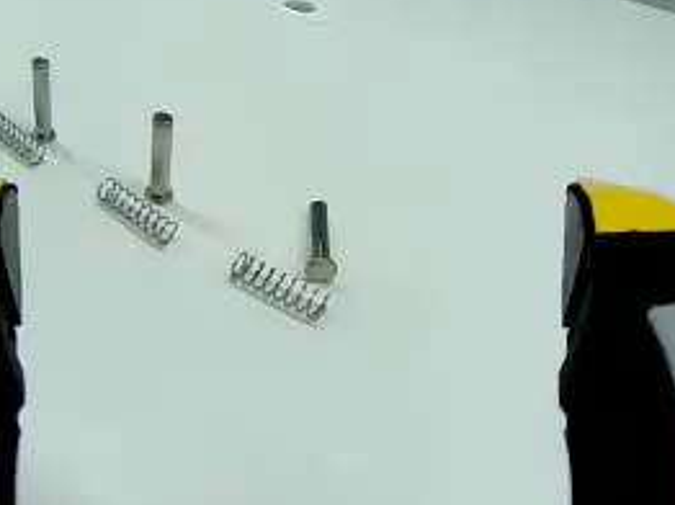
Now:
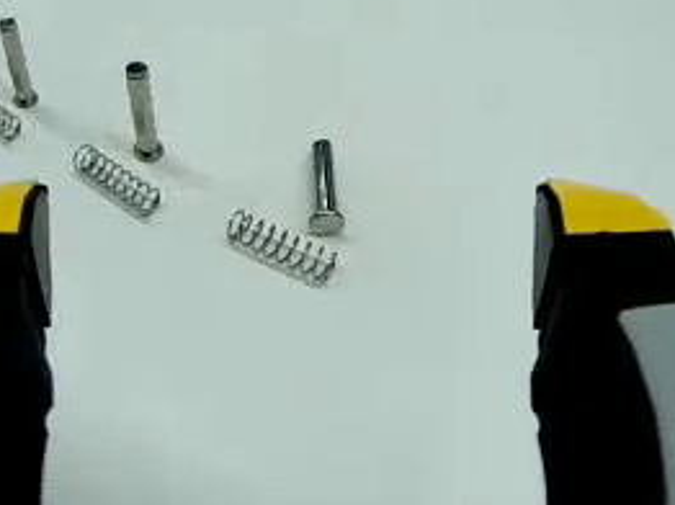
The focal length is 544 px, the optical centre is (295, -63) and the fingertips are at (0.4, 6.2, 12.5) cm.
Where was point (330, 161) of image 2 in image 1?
[325, 220]
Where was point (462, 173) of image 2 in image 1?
[444, 241]
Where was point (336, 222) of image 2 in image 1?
[329, 270]
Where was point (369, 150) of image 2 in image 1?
[363, 213]
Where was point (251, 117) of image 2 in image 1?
[256, 175]
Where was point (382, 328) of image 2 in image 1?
[367, 365]
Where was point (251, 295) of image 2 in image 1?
[249, 331]
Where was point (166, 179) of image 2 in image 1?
[178, 219]
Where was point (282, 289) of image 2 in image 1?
[278, 327]
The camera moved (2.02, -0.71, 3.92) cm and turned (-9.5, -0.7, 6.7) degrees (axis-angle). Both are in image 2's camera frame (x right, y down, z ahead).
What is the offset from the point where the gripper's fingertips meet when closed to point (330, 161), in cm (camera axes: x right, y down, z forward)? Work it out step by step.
Same point in image 1: (325, 220)
Lens distortion: too large to triangulate
Estimated depth ≈ 25.8 cm
Right of the camera ≈ 1.8 cm
Down from the camera ≈ 11.3 cm
From the fingertips = (right, down, depth) − fingertips = (1.8, 11.3, 25.8) − (0.4, 6.2, 12.5) = (1.4, 5.1, 13.3) cm
Between the fingers? no
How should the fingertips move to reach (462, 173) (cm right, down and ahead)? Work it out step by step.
Same point in image 1: (444, 241)
Lens distortion: too large to triangulate
Estimated depth ≈ 26.6 cm
Right of the camera ≈ 9.1 cm
Down from the camera ≈ 12.8 cm
From the fingertips = (right, down, depth) − fingertips = (9.1, 12.8, 26.6) − (0.4, 6.2, 12.5) = (8.7, 6.6, 14.1) cm
Between the fingers? no
